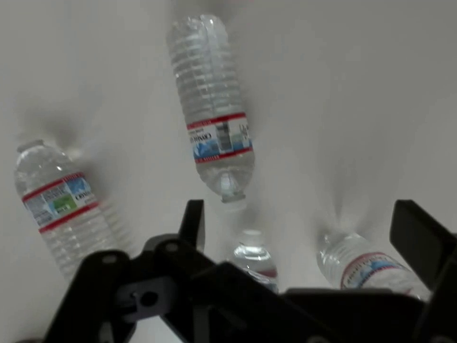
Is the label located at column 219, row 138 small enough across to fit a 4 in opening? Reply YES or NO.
YES

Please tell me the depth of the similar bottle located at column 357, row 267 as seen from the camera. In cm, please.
30.3 cm

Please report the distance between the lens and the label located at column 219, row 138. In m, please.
0.347 m

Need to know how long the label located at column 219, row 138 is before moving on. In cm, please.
5.9 cm

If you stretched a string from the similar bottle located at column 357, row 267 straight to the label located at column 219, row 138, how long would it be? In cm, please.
17.3 cm

